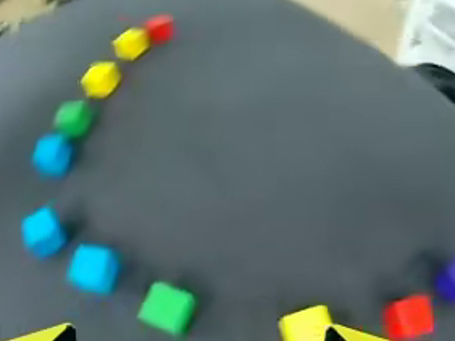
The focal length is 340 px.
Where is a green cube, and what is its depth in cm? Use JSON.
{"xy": [166, 309], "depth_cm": 24.7}
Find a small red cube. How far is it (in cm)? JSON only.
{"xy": [407, 317], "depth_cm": 22.9}
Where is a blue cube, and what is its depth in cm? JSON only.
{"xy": [96, 262], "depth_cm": 26.8}
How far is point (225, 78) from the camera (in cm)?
41.6
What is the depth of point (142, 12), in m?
0.531
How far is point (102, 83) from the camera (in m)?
0.397
